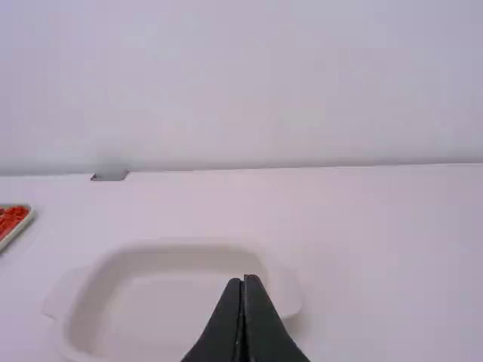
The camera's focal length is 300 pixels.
The white dish near [143, 305]: left or right of the hand?
Left.
